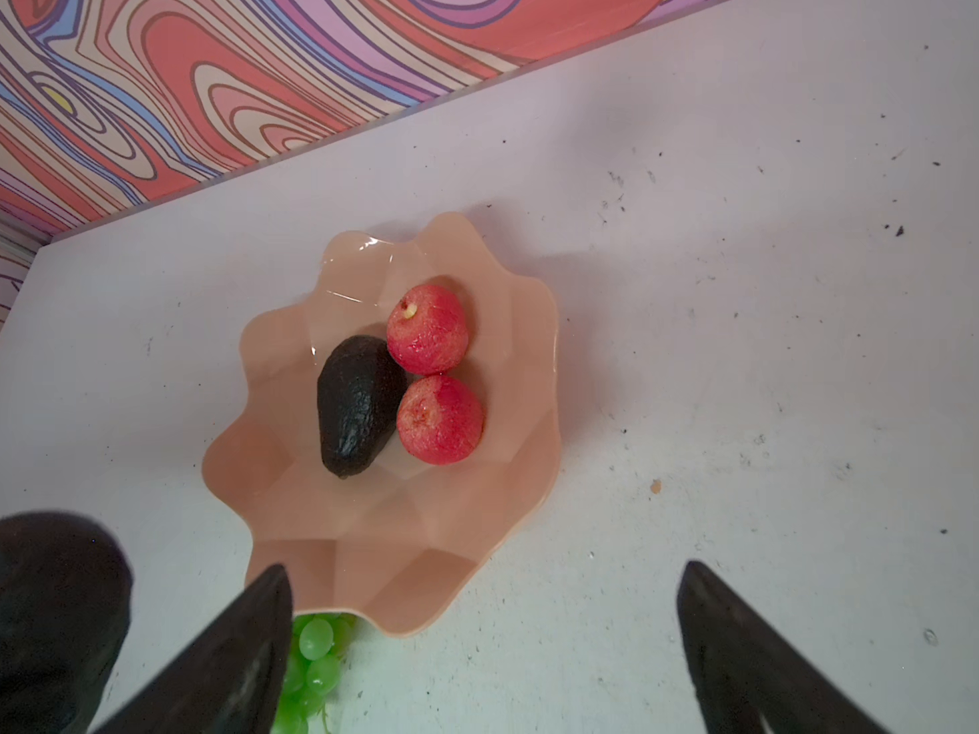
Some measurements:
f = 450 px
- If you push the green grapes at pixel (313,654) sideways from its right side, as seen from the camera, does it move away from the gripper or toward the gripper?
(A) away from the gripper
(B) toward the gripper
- A
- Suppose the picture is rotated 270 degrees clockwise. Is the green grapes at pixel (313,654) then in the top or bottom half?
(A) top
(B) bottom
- B
